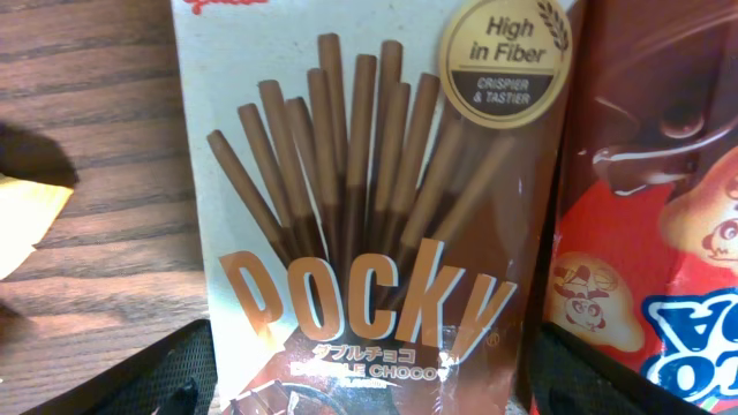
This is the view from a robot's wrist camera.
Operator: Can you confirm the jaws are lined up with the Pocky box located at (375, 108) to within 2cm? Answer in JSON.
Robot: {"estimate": false}
